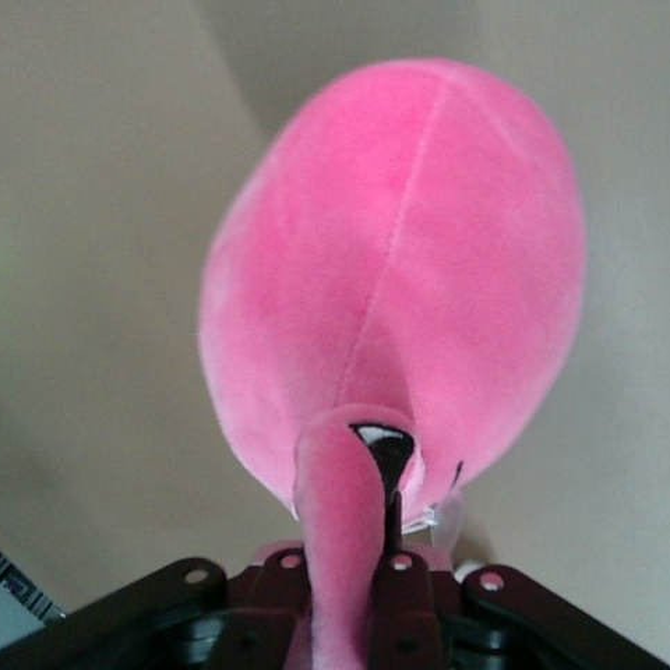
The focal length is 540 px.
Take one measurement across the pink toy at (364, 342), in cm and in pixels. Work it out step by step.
Actual size ≈ 12.6 cm
Opposite edges: (214, 242), (512, 442)
Size in the image = √((512 - 214)² + (442 - 242)²) = 359 px
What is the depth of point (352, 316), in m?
0.158
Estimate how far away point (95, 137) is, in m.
0.402
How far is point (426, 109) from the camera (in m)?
0.191
